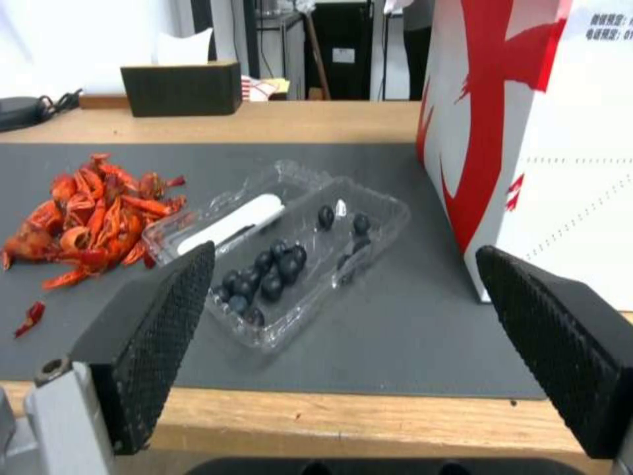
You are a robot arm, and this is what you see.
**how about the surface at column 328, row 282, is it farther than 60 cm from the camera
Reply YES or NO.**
NO.

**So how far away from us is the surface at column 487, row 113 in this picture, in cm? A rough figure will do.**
26 cm.

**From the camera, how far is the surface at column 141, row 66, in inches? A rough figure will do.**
26 in.

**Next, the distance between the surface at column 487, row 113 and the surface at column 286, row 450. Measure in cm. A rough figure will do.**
24 cm.

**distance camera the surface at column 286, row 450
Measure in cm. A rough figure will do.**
20 cm.

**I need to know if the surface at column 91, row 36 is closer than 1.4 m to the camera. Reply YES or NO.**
YES.

